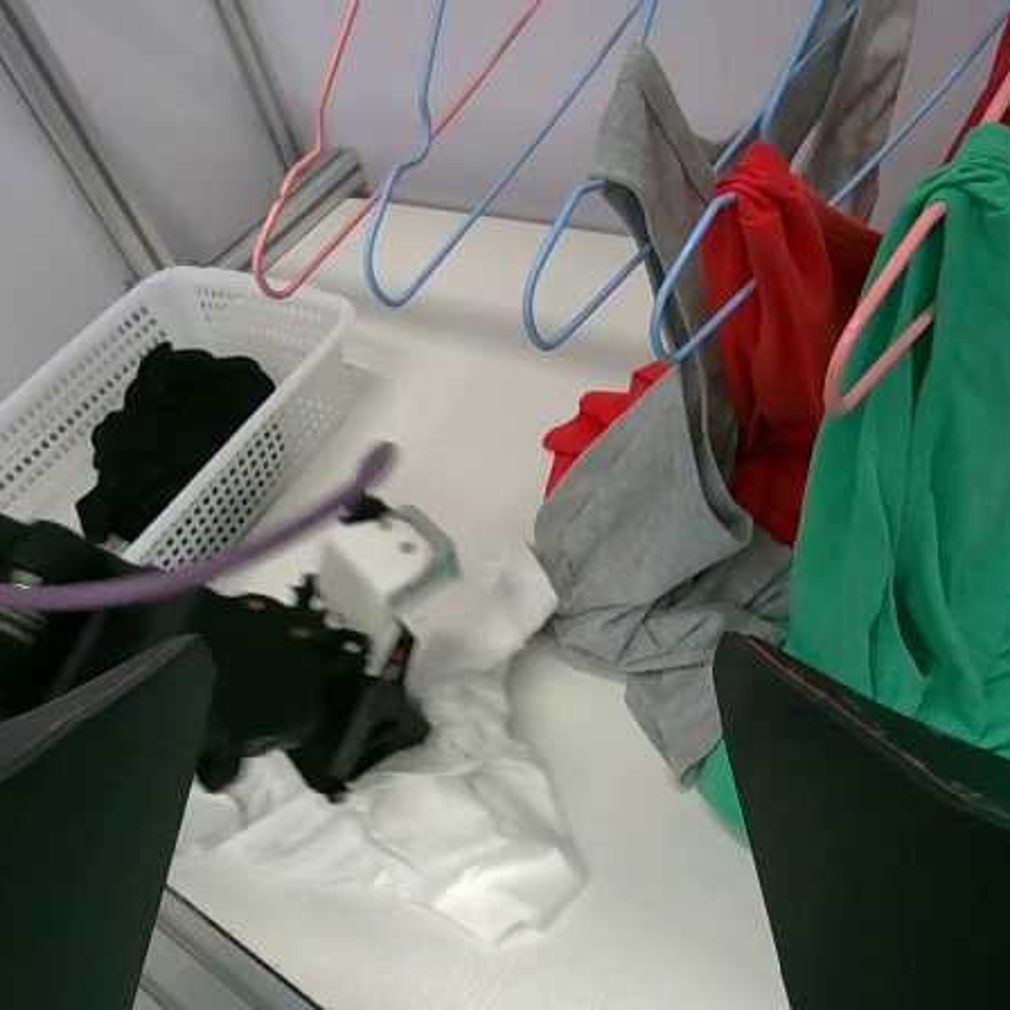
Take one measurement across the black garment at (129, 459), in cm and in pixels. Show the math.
Physical span ≈ 18.5 cm
Endpoints: (79, 515), (223, 359)
Span in pixels = sqrt((223 - 79)^2 + (515 - 359)^2) = 212 px
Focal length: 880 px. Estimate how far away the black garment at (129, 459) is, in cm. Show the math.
Distance from the camera = focal length * physical span / span in pixels = 880 * 18.5 / 212 = 76.8 cm
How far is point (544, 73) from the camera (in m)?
0.832
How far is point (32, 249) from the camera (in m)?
0.858
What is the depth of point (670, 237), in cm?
35.3
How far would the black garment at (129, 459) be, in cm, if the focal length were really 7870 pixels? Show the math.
Distance from the camera = focal length * physical span / span in pixels = 7870 * 18.5 / 212 = 686.8 cm
